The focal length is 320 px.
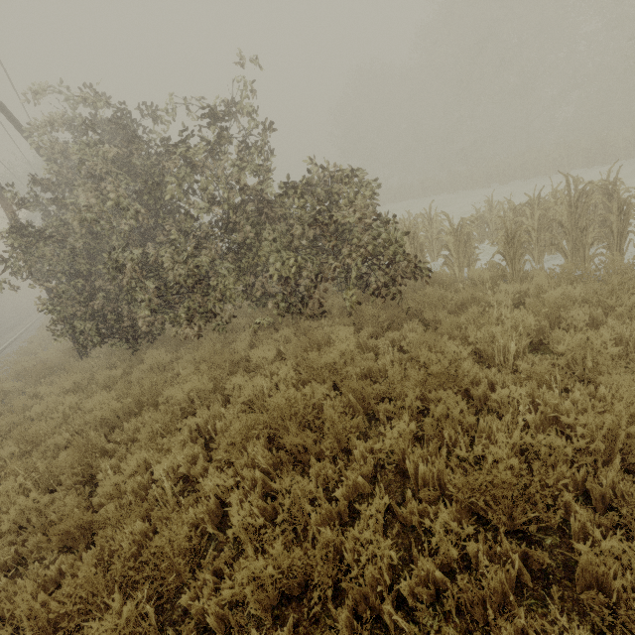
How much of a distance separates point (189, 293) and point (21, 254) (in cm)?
423

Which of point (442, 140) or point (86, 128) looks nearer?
point (86, 128)

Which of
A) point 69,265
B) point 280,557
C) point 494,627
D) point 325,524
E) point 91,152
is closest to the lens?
point 494,627

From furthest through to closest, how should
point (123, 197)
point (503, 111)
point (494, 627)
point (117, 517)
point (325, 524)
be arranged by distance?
point (503, 111) > point (123, 197) > point (117, 517) > point (325, 524) > point (494, 627)

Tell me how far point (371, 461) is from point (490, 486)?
1.36m

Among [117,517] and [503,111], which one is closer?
[117,517]

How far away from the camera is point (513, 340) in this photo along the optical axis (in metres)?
4.54

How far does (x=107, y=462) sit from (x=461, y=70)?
32176 mm

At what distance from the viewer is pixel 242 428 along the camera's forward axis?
417cm

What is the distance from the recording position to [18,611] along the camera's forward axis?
259 centimetres

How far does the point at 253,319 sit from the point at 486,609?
7241mm

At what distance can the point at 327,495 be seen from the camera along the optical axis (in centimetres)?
350

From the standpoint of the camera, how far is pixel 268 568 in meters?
2.43

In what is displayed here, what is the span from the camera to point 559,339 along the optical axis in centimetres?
445

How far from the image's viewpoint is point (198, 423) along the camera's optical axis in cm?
501

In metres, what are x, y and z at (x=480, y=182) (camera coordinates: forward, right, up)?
(24.70, 12.70, 10.54)

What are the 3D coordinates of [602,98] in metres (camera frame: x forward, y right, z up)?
(23.14, 20.79, 15.95)

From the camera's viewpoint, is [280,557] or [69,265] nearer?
[280,557]

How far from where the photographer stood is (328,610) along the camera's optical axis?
99.6 inches

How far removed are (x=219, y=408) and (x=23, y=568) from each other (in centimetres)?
282

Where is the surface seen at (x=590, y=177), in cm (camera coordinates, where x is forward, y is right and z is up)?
(1692, 1457, 748)

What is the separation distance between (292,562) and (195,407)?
370cm

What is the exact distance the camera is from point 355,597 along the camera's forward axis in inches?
92.8
